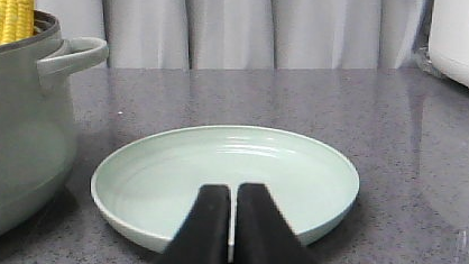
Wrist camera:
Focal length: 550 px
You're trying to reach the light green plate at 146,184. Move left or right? left
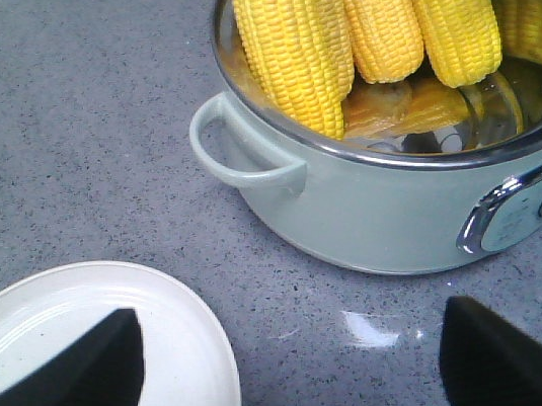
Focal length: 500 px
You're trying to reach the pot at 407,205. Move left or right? right
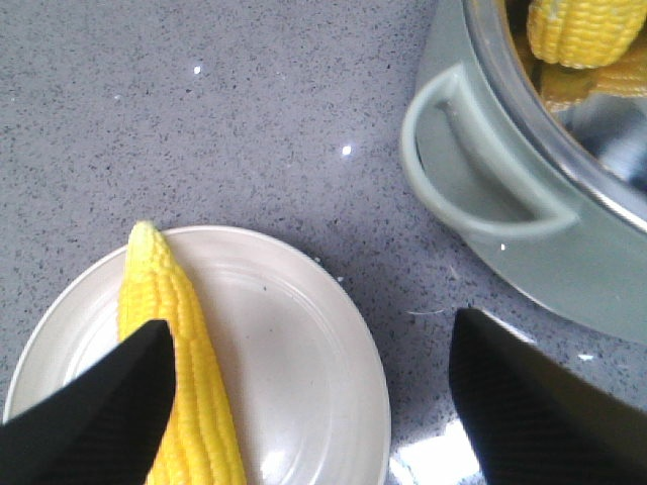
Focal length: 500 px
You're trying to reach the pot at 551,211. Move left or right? right
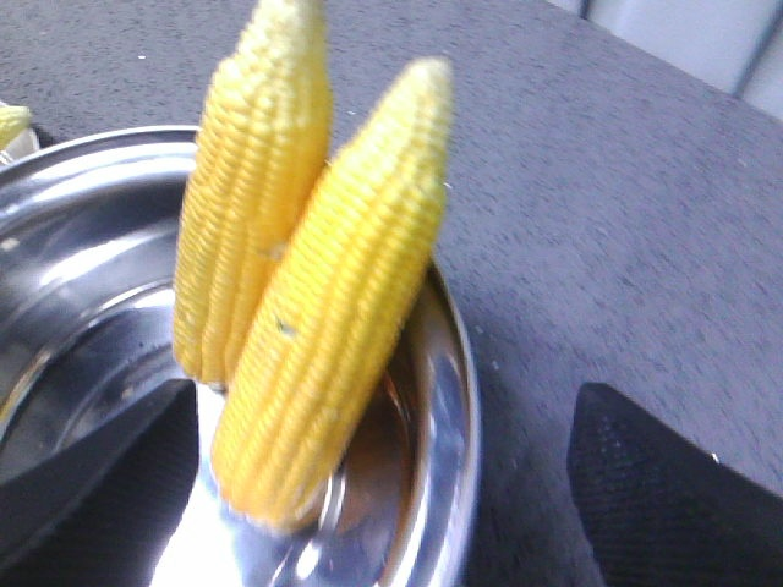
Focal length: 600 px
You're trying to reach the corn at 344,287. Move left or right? left
